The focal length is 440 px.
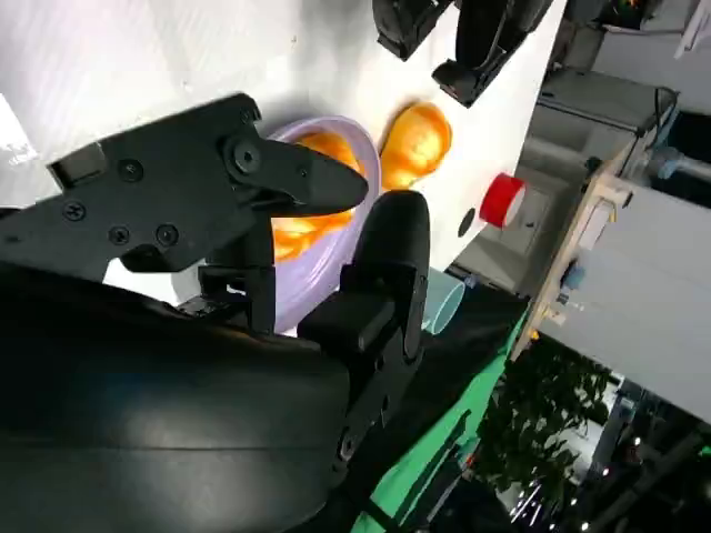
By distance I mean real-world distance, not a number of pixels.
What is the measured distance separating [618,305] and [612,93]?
1.140 metres

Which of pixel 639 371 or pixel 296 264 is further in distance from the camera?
pixel 639 371

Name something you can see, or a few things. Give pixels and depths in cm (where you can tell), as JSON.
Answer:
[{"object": "lavender plate", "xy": [361, 167]}, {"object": "red roll", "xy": [501, 202], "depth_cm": 76.2}, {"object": "teal mug", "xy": [442, 302], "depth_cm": 52.7}]

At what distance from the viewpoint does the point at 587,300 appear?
2247 mm

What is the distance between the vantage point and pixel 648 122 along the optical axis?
6.719 feet

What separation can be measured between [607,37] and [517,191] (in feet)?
7.583

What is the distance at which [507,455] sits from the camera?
4291 mm

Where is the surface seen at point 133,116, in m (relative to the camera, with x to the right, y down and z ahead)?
(-0.114, -0.080, 0.221)

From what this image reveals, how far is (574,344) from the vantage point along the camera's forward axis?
2.452 meters

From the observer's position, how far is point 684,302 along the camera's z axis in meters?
1.965

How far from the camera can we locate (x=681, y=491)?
4021 millimetres

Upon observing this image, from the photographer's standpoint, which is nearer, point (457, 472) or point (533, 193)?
point (457, 472)

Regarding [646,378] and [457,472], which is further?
[646,378]

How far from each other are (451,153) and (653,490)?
5036mm

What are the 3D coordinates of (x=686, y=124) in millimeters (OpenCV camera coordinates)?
(1804, -801, 2355)

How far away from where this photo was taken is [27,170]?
196 mm

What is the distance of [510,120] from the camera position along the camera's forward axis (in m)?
0.691

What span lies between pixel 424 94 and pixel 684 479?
5105mm
